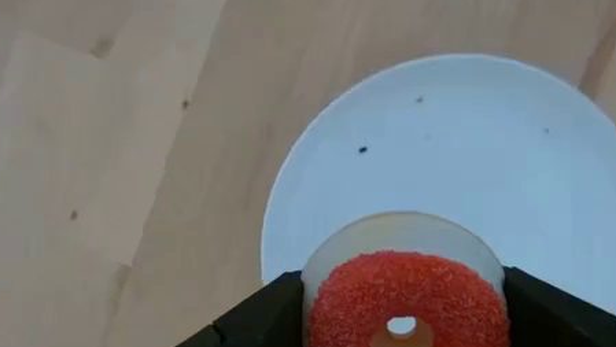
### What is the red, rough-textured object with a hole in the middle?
A donut, possibly a toy

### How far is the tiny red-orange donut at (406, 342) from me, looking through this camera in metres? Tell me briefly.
Maybe 0.090 metres.

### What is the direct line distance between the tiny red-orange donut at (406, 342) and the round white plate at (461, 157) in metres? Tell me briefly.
Approximately 0.153 metres.

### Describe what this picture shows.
A red-topped donut is at the bottom between black gripper parts, in front of a round white plate on a light wooden surface.

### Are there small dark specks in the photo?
Yes, a few

